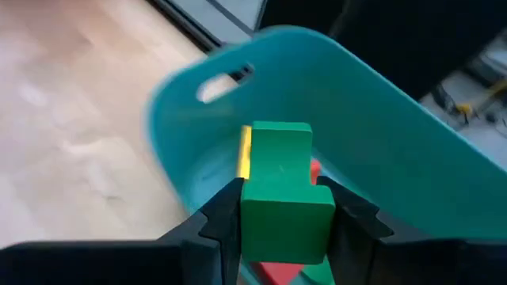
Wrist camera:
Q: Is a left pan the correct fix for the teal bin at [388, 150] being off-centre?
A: No
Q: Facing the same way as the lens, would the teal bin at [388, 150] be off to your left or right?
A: Right
